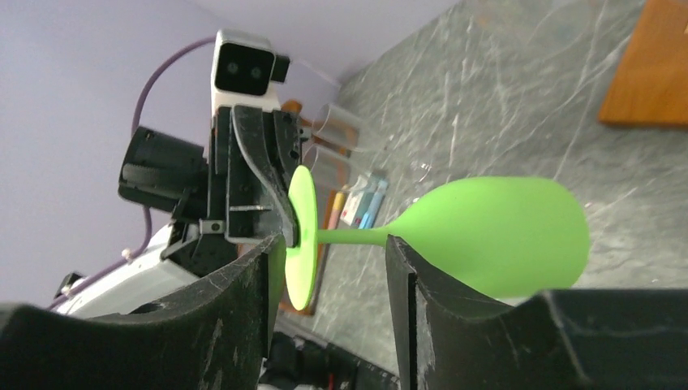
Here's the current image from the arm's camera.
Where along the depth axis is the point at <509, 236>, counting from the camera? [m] 0.195
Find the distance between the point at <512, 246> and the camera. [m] 0.194
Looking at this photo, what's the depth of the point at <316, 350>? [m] 0.671
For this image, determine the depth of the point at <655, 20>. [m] 0.367
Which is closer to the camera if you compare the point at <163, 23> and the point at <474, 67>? point at <474, 67>
